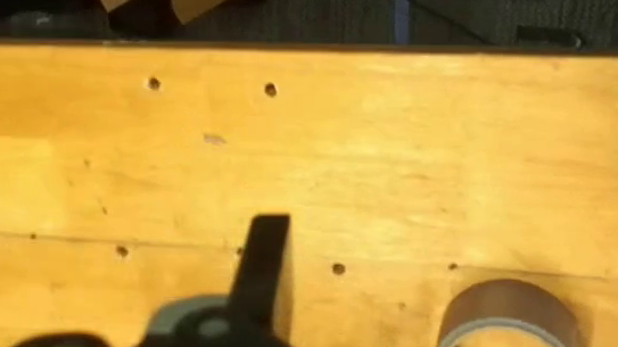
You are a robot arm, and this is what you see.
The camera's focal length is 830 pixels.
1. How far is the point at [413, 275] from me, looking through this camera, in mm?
560 millimeters from the camera.
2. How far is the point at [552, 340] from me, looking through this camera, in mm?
492 millimeters from the camera.
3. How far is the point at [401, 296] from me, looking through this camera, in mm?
570 millimeters from the camera.
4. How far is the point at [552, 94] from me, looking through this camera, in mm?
484 millimeters from the camera.
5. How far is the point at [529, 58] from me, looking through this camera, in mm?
479 millimeters from the camera.
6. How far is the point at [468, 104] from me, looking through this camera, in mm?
500 millimeters from the camera.
